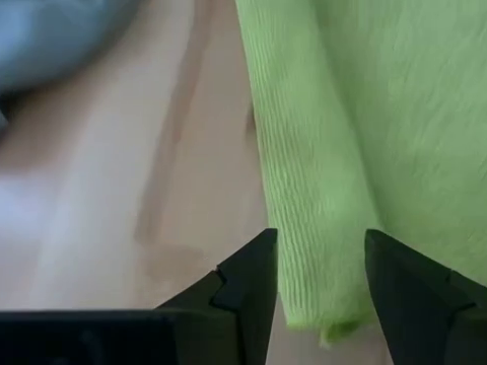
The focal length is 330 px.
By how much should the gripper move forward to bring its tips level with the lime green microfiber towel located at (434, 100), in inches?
2.3
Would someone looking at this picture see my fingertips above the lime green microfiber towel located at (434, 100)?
no
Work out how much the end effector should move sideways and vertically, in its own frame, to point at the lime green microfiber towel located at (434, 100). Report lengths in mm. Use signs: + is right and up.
[56, 41]
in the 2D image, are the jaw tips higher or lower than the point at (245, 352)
higher
